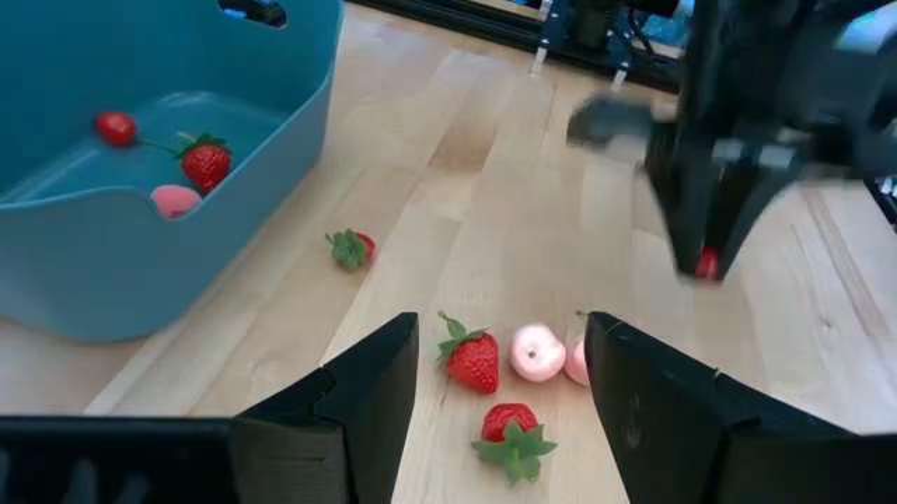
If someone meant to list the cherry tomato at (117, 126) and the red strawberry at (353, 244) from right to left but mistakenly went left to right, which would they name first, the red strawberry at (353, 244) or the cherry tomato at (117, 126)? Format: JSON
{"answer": "the cherry tomato"}

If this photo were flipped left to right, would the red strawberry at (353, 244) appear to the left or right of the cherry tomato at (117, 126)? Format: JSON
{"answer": "left"}

